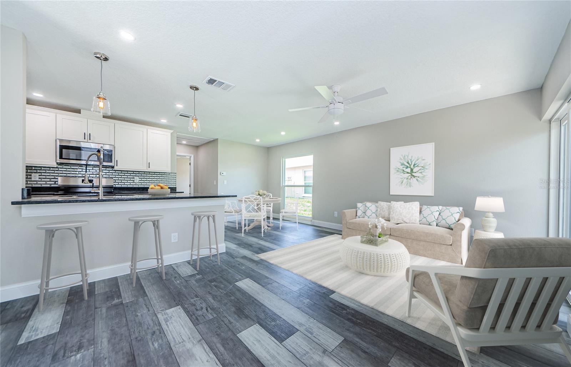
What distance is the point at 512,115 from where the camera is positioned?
3.26 metres

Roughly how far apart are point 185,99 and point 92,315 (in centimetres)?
309

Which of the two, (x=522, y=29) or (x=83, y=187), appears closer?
(x=522, y=29)

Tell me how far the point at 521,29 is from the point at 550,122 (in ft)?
6.62

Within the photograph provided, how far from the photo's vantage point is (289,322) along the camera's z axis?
5.79 ft

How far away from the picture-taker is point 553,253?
1.21 metres

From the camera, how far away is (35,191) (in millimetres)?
3801

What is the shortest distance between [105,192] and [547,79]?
751 centimetres

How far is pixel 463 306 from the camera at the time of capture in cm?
132

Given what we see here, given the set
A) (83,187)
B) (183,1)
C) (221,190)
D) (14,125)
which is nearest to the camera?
(183,1)

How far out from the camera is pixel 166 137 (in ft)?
16.6

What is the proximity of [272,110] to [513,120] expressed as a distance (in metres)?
3.88

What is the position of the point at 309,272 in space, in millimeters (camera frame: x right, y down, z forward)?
(317, 1186, 2797)

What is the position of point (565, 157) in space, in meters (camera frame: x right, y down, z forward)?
(3.59, -0.34, 2.68)

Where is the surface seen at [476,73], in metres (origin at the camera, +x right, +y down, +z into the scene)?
(2.41, -1.39, 2.65)

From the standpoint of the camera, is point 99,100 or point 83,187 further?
point 83,187

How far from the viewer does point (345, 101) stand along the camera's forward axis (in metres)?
2.92

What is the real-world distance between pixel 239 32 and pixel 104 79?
2232 millimetres

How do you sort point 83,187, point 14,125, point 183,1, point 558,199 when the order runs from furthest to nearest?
1. point 83,187
2. point 558,199
3. point 14,125
4. point 183,1

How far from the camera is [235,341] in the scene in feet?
5.07

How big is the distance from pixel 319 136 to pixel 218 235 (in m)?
4.04

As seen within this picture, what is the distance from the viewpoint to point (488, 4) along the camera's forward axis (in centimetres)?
164

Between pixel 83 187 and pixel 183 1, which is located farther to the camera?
pixel 83 187
